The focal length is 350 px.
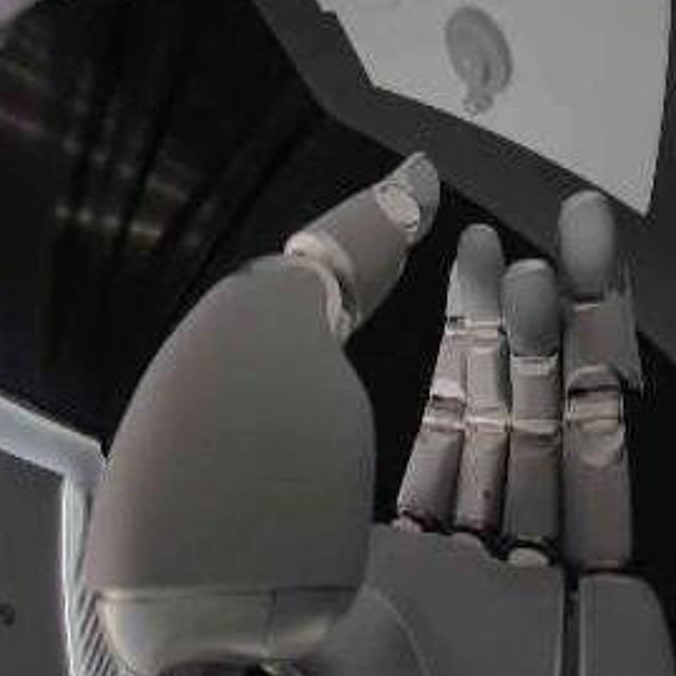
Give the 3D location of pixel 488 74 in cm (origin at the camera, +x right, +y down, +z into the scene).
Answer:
(10.6, -15.7, 20.6)

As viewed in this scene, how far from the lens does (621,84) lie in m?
0.125

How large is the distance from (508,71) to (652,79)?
0.109 m

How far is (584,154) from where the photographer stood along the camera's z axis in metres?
0.190

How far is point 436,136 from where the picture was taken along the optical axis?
413mm

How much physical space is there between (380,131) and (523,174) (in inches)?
13.92

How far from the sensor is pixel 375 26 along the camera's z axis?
1.028ft

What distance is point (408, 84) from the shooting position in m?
0.359

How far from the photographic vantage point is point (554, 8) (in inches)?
5.13

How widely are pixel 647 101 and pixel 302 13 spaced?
0.523 metres

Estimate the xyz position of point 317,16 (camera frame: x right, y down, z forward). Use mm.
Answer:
(-41, -382, 425)

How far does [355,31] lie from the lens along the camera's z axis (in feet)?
1.170

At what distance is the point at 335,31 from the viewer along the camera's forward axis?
421 mm

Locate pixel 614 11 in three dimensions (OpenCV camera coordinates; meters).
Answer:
(0.129, -0.130, 0.100)

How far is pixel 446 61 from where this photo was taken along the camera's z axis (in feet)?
0.856

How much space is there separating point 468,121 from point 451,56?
10.4cm

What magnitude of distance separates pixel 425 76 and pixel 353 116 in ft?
1.219

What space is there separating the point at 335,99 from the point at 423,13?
0.474 metres
